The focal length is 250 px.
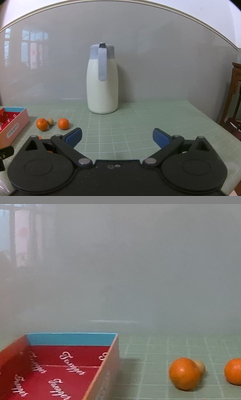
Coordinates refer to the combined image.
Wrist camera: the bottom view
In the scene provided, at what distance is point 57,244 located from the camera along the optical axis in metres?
0.565

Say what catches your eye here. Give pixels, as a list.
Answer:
- red box (106,378)
- small tan fruit (200,365)

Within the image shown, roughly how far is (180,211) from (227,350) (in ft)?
0.989

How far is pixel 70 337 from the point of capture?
0.384 m

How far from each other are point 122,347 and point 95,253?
0.222 metres

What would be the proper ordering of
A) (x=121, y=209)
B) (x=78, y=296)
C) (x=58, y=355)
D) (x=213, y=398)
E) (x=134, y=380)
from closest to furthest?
(x=213, y=398) < (x=134, y=380) < (x=58, y=355) < (x=121, y=209) < (x=78, y=296)

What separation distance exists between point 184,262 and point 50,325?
0.349 metres

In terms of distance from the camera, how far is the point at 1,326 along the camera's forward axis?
2.105 feet

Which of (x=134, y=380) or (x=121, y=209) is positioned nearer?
(x=134, y=380)

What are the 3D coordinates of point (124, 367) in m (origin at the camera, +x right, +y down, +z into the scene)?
(0.005, 0.102, 0.383)

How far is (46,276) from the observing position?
1.919 ft

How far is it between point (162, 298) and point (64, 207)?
0.315 meters

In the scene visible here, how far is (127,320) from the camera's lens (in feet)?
1.842

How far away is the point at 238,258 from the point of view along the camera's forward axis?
483 millimetres

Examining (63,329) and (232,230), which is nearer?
(232,230)

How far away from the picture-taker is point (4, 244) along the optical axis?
596mm

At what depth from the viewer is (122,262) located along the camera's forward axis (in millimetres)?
540

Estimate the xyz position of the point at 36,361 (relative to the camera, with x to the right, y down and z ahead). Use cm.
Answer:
(-14.6, 9.2, 40.1)
